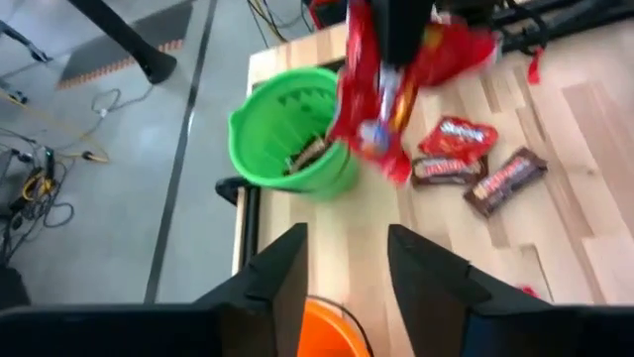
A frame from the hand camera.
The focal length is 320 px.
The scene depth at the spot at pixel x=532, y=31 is 0.44 m.
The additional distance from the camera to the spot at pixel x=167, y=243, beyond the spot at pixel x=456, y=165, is 1.26 m.
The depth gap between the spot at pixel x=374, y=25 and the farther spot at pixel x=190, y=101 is 1.97 m.
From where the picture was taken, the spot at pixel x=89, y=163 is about 2.21 m away.
